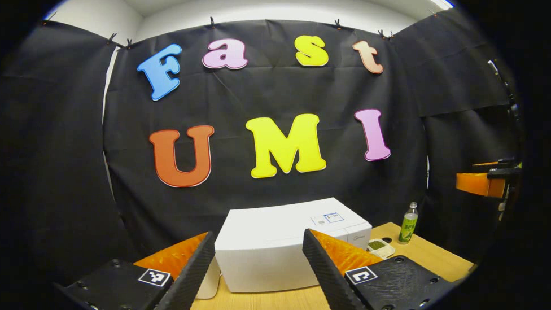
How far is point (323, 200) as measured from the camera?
589 millimetres

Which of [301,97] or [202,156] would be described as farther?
[301,97]

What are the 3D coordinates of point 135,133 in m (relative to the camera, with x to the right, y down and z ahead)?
(-0.616, -0.111, 0.621)

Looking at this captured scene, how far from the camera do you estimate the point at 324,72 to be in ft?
2.62

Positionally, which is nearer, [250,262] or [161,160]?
[250,262]

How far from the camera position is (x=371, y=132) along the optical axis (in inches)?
31.79

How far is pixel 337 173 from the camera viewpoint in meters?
0.80

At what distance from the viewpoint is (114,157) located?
0.56 meters

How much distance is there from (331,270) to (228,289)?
538mm

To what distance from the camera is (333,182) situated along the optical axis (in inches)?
31.26

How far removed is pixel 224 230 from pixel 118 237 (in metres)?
0.60

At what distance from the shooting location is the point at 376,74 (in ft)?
2.70

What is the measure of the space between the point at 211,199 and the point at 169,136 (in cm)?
35.4

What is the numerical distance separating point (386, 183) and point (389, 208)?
6.29 inches

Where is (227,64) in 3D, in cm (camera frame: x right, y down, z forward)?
(-21.6, -48.3, 72.1)

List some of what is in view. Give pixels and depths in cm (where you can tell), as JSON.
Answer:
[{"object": "white microwave", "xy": [267, 244], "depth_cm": 35.2}, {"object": "green bottle", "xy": [409, 223]}, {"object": "dish", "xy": [379, 245], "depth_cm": 52.8}]

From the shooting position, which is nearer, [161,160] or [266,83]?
[161,160]

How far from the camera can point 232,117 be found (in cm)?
73.6
